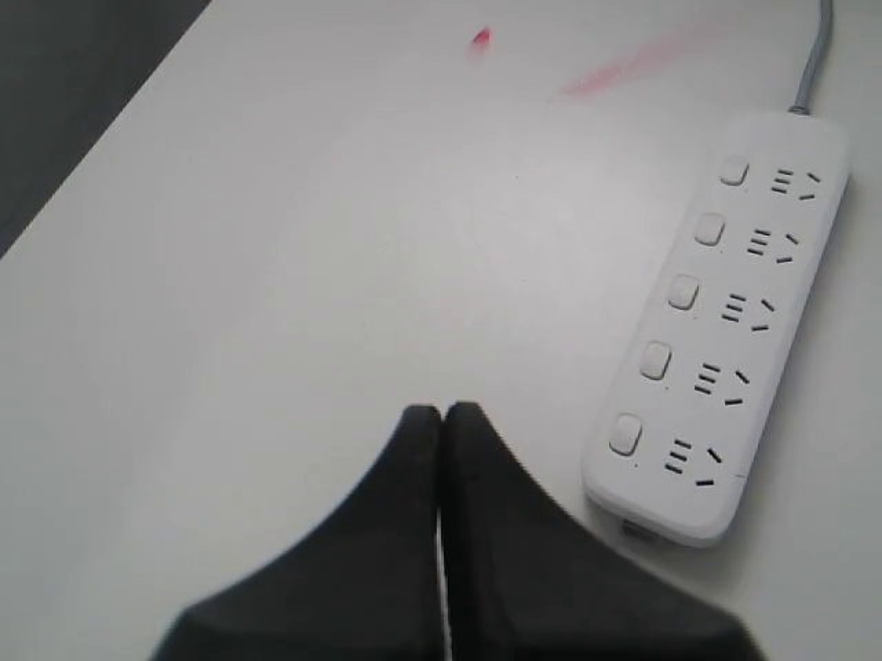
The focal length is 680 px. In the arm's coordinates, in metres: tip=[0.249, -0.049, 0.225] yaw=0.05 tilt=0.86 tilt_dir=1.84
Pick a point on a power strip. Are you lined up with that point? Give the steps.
Power strip: at (724, 324)
Where the gripper would land if it went straight down: (563, 592)
Gap right in the image ≈ 0.093 m
Gap up in the image ≈ 0.121 m
Image right, in the arm's axes = (cos(yaw), sin(yaw)) = (cos(0.05), sin(0.05)) = (0.999, 0.050)
Image up, in the arm's axes = (-sin(yaw), cos(yaw)) = (-0.050, 0.999)
Move = gap right × image right + gap up × image up = 0.093 × (0.999, 0.050) + 0.121 × (-0.050, 0.999) = (0.087, 0.126) m
Goal = tip + move = (0.249, -0.049) + (0.087, 0.126) = (0.336, 0.077) m
Distance to move = √(0.087² + 0.126²) = 0.153 m
Lined up (within 0.02 m)? 0.153 ≥ 0.02, so no
